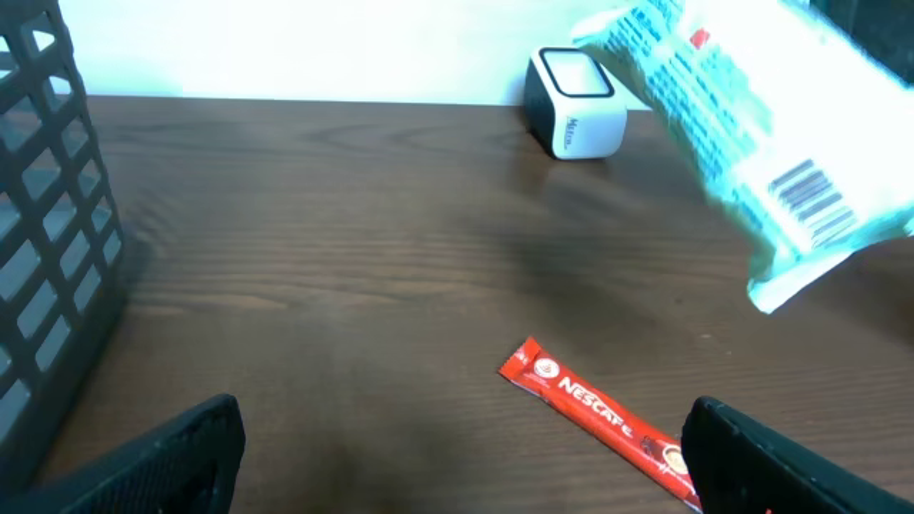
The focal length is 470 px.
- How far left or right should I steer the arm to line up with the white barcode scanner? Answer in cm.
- right 12 cm
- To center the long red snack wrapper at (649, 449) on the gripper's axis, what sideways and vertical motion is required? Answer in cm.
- right 10 cm, down 13 cm
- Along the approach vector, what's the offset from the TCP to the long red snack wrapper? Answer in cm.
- roughly 11 cm
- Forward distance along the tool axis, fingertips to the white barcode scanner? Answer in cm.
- roughly 43 cm
